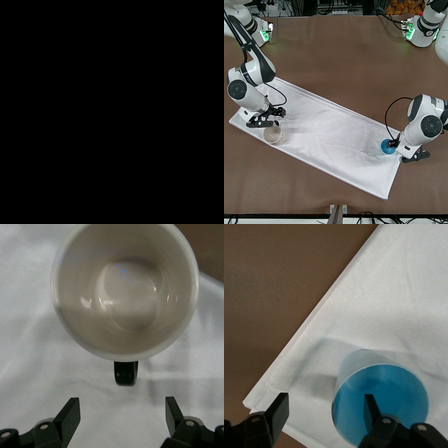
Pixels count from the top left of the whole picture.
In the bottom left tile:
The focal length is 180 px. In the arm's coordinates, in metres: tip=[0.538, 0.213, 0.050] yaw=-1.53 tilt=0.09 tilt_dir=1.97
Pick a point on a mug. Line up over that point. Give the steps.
Mug: at (123, 289)
Going straight down, the gripper lands at: (128, 382)
Gap right in the picture ≈ -0.003 m
Gap up in the picture ≈ 0.105 m
Picture right, in the arm's axes = (cos(yaw), sin(yaw)) = (cos(-1.53), sin(-1.53)) = (0.041, -0.999)
Picture up, in the arm's axes = (-sin(yaw), cos(yaw)) = (0.999, 0.041)
Move = gap right × picture right + gap up × picture up = -0.003 × (0.041, -0.999) + 0.105 × (0.999, 0.041) = (0.105, 0.007) m
Goal = tip + move = (0.538, 0.213) + (0.105, 0.007) = (0.643, 0.220) m
Length of the move = √(0.105² + 0.007²) = 0.105 m
Lined up to begin with (within 0.02 m)? 0.105 ≥ 0.02, so no
